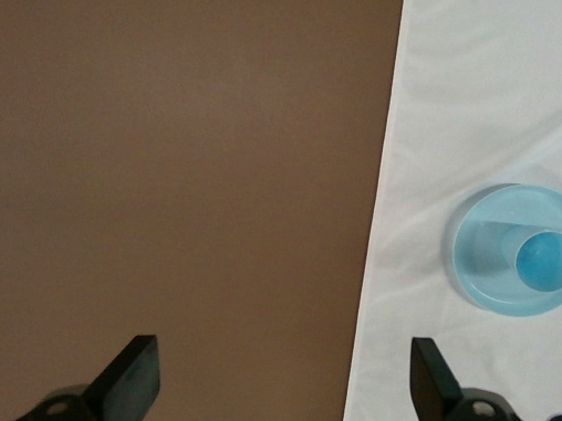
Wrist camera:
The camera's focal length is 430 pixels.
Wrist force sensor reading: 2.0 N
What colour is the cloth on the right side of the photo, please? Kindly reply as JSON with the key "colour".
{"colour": "white"}
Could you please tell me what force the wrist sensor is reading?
The wrist force sensor is reading 2.0 N.
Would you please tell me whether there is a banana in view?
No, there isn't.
How far away does the spot at pixel 355,35 sit from the point where this was shot, in centimetres? Return JSON.
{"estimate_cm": 56.0}
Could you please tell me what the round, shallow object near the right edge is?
It is a plate with a cup on it.
